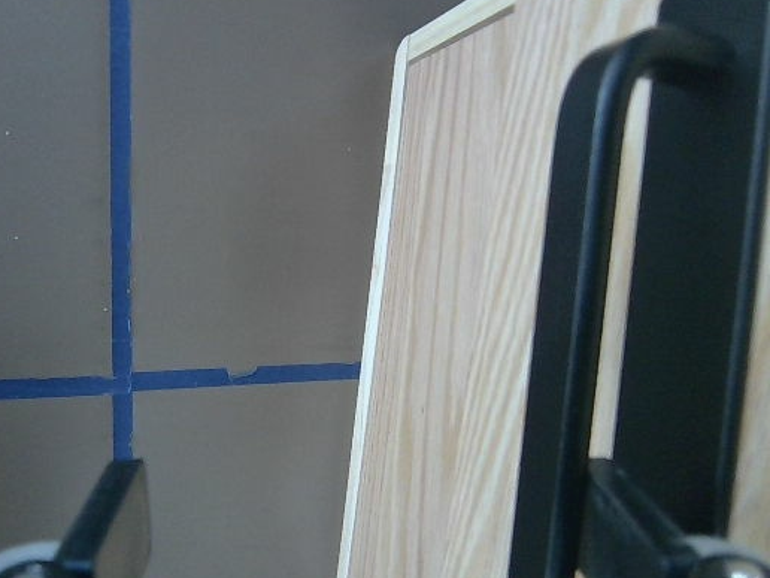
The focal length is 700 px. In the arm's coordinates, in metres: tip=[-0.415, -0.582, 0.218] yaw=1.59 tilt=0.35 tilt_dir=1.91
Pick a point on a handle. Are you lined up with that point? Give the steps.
Handle: pixel (570, 372)
Where the gripper would land: (201, 347)
Error right in the image ≈ 0.029 m
Error up in the image ≈ 0.028 m (measured parallel to the ground, though from here the point appears below the landing spot)
Image right, in the arm's axes = (cos(yaw), sin(yaw)) = (cos(1.59), sin(1.59)) = (-0.019, 1.000)
Image up, in the arm's axes = (-sin(yaw), cos(yaw)) = (-1.000, -0.019)
Move = error right · image right + error up · image up = 0.029 · (-0.019, 1.000) + 0.028 · (-1.000, -0.019) = (-0.029, 0.028) m
Target = tip + move = (-0.415, -0.582) + (-0.029, 0.028) = (-0.444, -0.554) m
Distance to move = √((-0.029)² + 0.028²) = 0.040 m
Lined up (within 0.02 m)? 0.040 ≥ 0.02, so no
